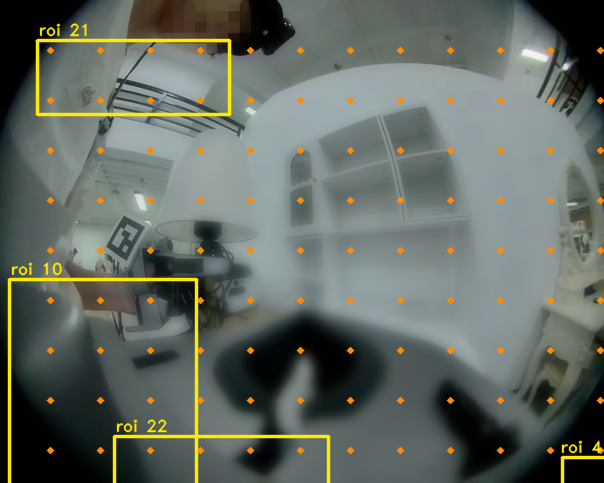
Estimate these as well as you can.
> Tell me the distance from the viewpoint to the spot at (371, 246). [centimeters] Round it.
85
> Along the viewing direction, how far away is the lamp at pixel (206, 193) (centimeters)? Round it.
15
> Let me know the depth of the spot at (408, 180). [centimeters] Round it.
72
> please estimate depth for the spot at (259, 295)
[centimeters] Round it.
149
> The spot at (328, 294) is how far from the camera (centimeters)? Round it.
79
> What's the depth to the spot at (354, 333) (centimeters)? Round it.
7
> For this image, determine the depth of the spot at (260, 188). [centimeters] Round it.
161
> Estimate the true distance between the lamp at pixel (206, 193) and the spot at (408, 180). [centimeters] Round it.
99
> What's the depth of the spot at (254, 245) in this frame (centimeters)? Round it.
160
